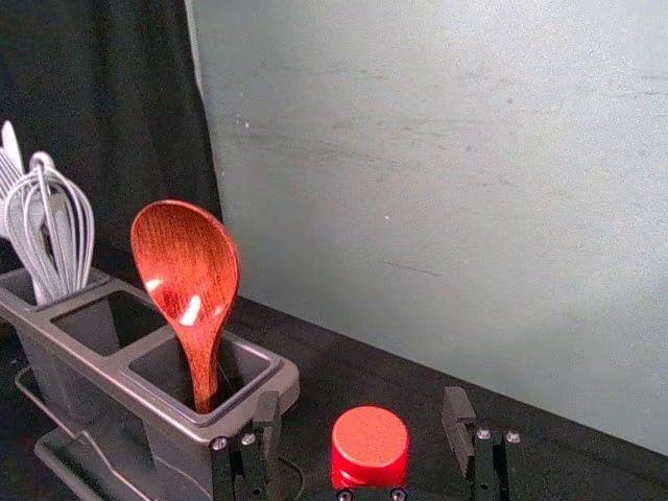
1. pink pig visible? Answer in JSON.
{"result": false}
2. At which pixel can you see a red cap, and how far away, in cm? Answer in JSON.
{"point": [371, 448], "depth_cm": 14.9}
